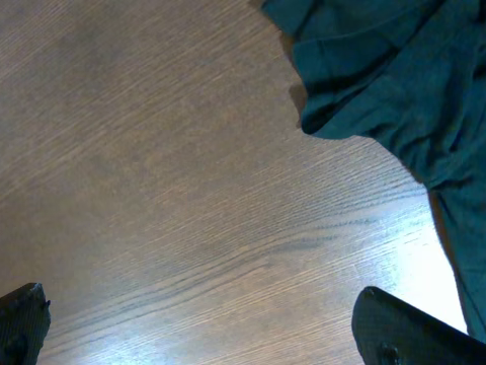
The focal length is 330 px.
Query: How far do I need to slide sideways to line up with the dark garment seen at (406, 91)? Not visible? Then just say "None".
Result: right 6.0 inches
